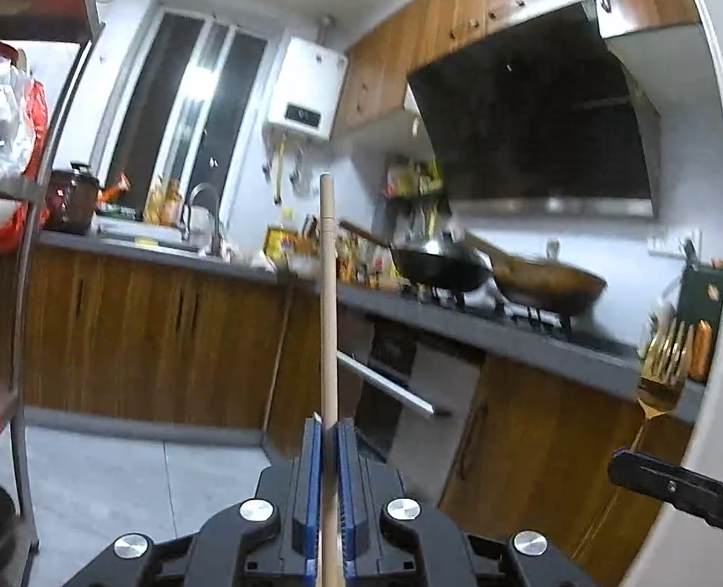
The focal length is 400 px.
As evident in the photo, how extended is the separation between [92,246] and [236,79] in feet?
4.516

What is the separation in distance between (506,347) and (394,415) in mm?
366

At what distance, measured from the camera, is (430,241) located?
123.6 cm

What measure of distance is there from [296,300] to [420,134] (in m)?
0.915

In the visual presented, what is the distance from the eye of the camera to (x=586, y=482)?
1.543ft

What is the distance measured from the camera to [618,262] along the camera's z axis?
1012 millimetres

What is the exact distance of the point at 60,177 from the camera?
1.206 meters

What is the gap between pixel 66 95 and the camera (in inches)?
22.81

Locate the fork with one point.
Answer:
[661,377]

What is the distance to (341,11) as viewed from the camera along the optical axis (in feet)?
6.437

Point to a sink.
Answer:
(151, 243)

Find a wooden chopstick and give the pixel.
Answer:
(326, 299)

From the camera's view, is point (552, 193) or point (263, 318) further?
point (263, 318)

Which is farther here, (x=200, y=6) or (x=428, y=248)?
(x=200, y=6)

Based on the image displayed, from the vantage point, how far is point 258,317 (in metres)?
1.575

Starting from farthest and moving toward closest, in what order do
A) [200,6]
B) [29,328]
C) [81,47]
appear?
[200,6], [29,328], [81,47]

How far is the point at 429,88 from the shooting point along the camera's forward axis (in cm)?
138.9

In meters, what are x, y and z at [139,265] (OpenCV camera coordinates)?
(-0.813, -0.121, 1.324)

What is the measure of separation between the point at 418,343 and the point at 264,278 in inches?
33.31

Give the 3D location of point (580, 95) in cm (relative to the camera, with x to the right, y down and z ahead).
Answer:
(62.2, -56.8, 91.4)
